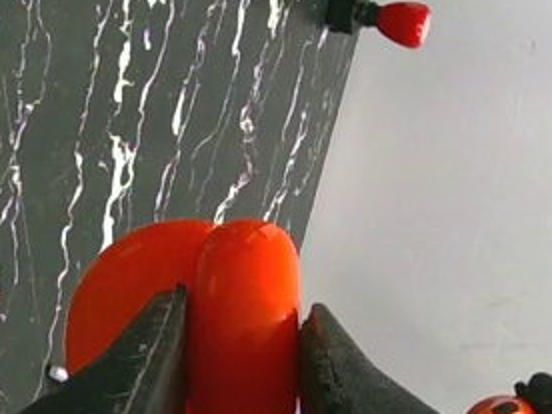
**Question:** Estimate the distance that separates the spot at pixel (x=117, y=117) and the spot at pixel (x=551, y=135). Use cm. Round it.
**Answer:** 49

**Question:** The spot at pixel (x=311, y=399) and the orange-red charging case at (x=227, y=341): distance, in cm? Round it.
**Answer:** 3

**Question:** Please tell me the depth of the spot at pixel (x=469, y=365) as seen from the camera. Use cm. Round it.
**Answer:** 78

